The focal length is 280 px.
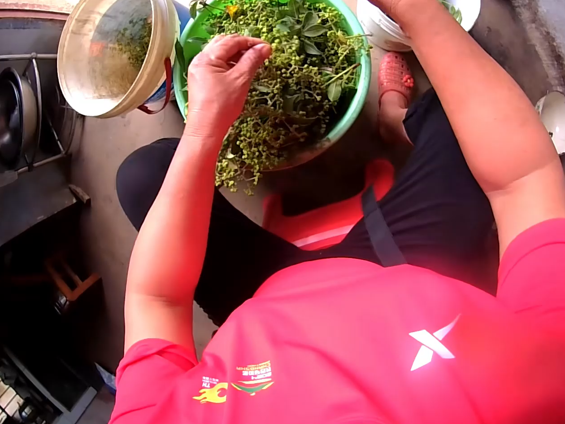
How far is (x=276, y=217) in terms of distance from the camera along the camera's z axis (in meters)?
0.668

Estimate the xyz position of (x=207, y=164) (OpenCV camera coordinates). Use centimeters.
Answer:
(-8.0, -5.0, 28.1)

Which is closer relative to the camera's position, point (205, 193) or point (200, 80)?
point (200, 80)

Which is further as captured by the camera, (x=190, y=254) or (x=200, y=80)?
(x=190, y=254)

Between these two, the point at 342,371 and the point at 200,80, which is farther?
the point at 200,80

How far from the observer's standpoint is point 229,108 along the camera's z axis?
26.4 cm

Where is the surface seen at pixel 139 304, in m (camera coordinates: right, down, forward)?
(-0.158, 0.105, 0.264)

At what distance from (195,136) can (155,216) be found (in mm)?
99

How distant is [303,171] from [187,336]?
62.1 cm

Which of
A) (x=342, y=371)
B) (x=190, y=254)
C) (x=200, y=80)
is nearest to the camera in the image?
(x=342, y=371)

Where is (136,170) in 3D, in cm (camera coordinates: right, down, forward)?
(-21.7, -5.9, 36.5)

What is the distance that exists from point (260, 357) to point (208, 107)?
23.9 cm

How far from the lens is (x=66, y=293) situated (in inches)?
35.33

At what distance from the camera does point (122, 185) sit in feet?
1.187

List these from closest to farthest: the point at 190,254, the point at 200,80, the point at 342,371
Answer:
1. the point at 342,371
2. the point at 200,80
3. the point at 190,254

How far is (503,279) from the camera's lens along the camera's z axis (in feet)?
0.547

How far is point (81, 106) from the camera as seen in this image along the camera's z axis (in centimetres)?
44.6

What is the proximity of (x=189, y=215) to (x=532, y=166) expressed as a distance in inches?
13.50

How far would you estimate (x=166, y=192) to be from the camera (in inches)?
10.91

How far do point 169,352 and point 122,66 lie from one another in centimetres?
72.6

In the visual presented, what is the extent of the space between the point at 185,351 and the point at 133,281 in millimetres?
104

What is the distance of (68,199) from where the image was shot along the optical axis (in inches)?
35.12

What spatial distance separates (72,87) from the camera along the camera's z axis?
0.438 metres
